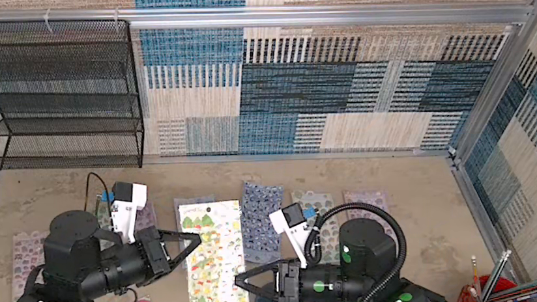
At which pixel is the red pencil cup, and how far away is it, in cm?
(509, 301), 87.0 cm
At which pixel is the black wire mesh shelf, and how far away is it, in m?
(39, 92), 1.120 m
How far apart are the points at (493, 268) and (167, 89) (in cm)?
74.5
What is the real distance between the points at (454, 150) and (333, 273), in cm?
76.2
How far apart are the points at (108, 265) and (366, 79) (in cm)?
76.9
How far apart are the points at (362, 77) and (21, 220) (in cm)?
83.3
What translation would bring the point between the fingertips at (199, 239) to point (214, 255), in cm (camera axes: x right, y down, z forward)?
2.2, 2.5, 1.4
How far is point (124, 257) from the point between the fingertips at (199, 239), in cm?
12.6
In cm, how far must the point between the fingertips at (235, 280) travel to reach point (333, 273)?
14.7
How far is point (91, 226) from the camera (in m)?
0.59
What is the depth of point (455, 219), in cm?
111.9
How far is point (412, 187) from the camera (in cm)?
117.9
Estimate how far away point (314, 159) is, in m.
1.25
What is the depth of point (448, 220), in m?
1.11
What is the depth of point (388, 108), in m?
1.17
